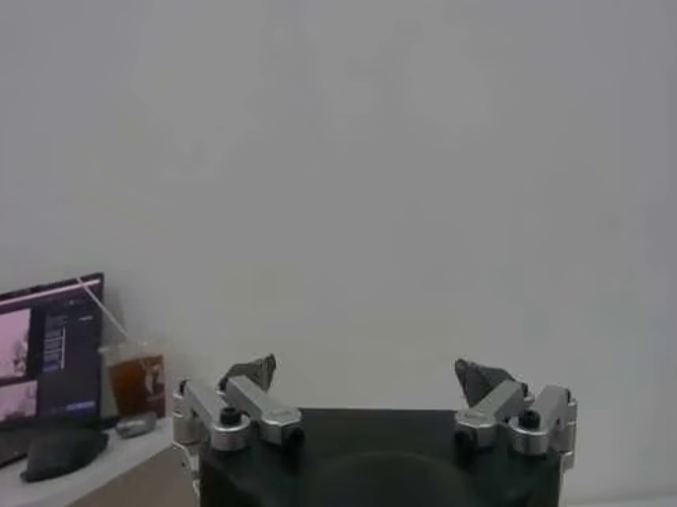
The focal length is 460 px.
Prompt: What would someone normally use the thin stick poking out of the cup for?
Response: It looks like a straw, which is used for sipping a drink.

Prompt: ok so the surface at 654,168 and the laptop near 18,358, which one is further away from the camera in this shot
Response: laptop near 18,358

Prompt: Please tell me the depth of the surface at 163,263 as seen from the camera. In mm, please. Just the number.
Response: 780

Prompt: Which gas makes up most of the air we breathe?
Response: Nitrogen

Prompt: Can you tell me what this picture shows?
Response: A gripper with two metal-jointed fingers faces a plain pale wall, with a lit screen, a drink in a clear cup and a dark mouse-like object on a white surface at the left.

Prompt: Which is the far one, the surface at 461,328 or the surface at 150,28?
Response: surface at 150,28

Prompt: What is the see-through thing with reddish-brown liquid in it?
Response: It is a clear plastic cup holding a drink.

